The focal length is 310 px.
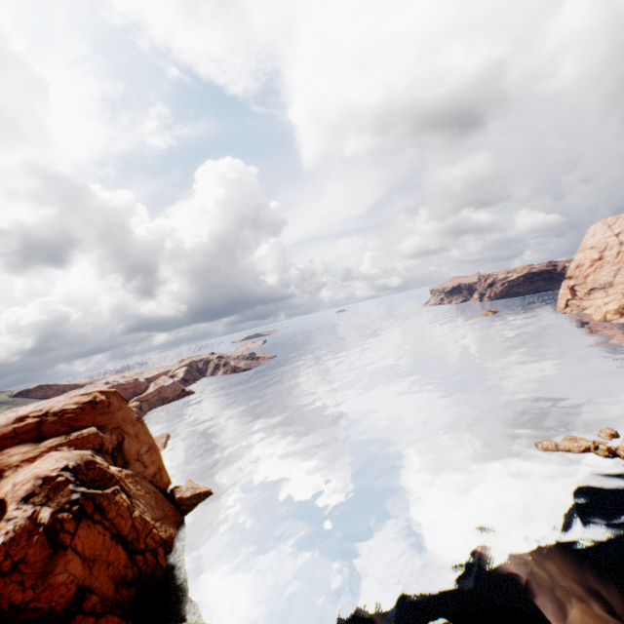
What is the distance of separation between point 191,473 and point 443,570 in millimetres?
45273

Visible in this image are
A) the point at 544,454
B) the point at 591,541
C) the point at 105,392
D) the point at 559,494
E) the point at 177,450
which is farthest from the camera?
the point at 177,450

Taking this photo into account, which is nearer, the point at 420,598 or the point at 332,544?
the point at 420,598

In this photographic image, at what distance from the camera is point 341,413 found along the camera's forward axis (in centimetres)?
6688

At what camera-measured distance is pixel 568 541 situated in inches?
1054

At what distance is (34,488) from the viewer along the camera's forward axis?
27703 millimetres

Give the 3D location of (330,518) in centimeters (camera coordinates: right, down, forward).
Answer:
(212, 2423, 3666)

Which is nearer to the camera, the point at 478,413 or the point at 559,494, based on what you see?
the point at 559,494

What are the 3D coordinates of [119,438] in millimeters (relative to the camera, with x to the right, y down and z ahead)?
(-30126, 19754, 48812)

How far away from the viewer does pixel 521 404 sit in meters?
52.1

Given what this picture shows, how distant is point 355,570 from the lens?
95.3 ft

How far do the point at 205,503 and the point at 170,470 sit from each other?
18.3 meters

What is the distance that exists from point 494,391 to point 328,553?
44.1m

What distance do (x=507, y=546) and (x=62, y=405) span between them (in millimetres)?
57773

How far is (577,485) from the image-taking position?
32.5m

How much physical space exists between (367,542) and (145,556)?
899 inches

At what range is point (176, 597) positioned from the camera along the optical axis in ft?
101

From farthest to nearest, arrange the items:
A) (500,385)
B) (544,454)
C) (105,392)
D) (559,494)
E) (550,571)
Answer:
(500,385)
(105,392)
(544,454)
(559,494)
(550,571)

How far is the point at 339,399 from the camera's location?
76312mm

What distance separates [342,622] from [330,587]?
3.35m

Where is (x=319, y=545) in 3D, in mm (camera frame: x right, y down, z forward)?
(773, 24675, 32969)

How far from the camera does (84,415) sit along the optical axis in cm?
4562

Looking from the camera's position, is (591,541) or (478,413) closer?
(591,541)
